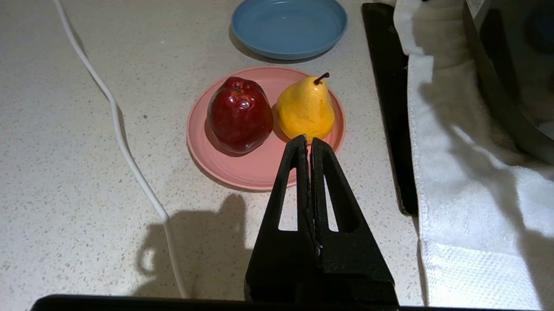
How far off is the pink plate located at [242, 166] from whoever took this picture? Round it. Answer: around 31 centimetres
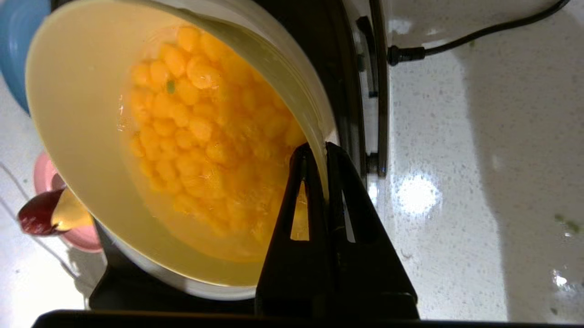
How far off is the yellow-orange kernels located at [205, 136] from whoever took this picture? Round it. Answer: around 15 centimetres
